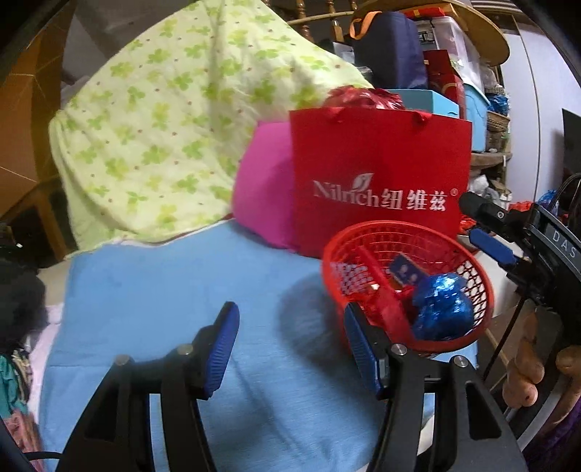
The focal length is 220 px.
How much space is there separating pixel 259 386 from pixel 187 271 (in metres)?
0.377

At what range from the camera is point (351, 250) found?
33.7 centimetres

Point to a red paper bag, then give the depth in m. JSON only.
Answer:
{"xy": [378, 174], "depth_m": 0.338}

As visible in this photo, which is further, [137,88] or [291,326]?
[137,88]

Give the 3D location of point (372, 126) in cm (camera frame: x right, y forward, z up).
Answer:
(12.9, 29.2, 18.5)

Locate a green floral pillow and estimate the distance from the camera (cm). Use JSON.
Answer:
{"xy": [174, 120], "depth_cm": 83.0}

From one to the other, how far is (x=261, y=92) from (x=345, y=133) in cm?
55.7

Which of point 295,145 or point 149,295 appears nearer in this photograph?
point 295,145

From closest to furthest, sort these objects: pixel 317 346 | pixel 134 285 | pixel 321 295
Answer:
pixel 317 346, pixel 321 295, pixel 134 285

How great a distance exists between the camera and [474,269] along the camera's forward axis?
0.247 meters

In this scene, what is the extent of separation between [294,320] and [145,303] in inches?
13.89

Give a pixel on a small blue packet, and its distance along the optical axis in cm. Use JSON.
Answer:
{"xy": [405, 271], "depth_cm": 31.1}

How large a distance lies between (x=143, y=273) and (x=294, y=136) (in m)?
0.543

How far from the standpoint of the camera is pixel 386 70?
53.7 centimetres

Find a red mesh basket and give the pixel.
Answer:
[468, 254]

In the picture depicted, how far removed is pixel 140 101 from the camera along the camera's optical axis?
707mm

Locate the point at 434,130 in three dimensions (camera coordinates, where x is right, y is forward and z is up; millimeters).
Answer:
(233, 262, 185)

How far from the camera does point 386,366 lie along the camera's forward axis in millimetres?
68

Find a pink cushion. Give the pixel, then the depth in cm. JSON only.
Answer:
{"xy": [265, 189], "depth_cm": 55.5}

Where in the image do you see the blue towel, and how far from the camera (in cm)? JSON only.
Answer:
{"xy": [174, 291], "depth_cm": 46.9}

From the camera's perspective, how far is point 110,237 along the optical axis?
79.7 cm

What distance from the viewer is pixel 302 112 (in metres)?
0.347

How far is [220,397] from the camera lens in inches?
9.72
